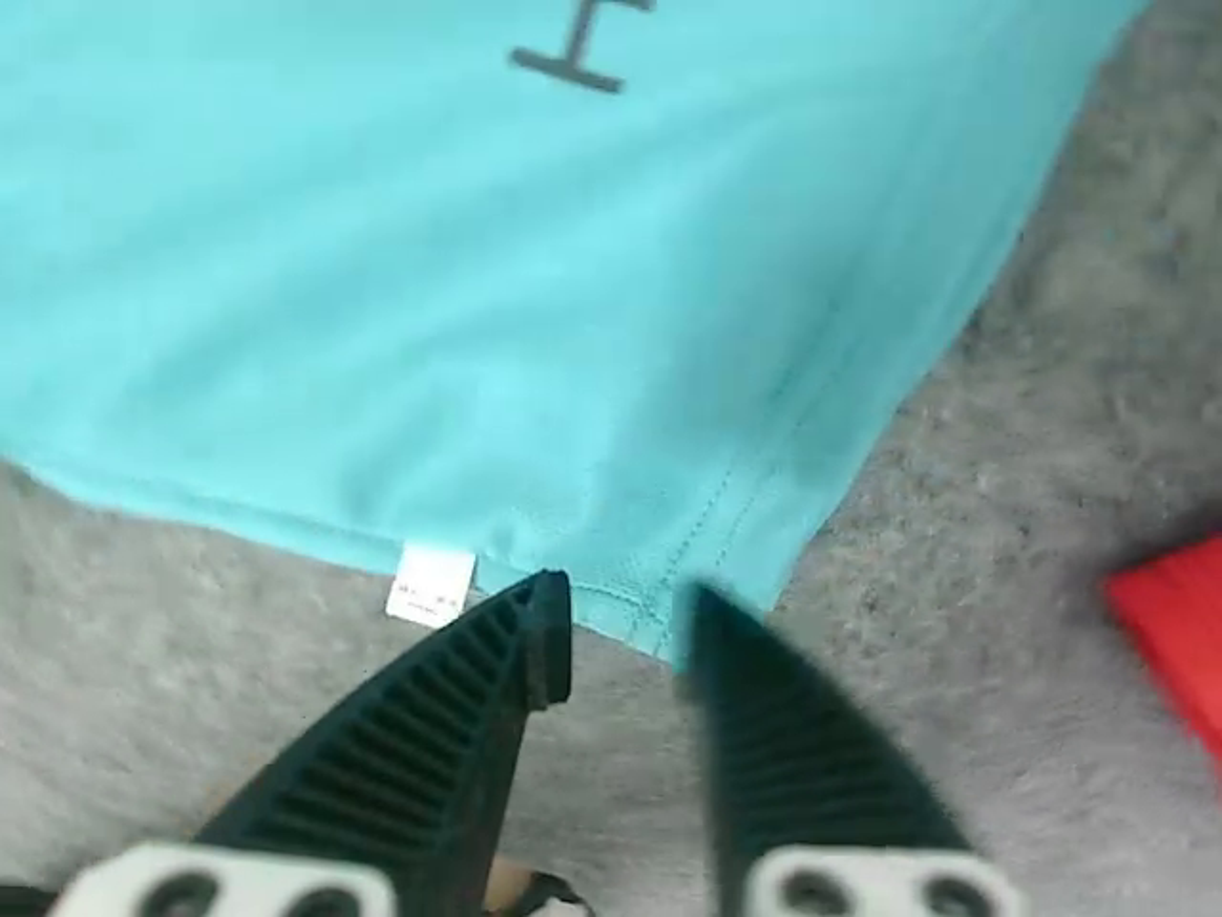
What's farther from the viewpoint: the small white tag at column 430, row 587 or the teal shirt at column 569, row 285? the small white tag
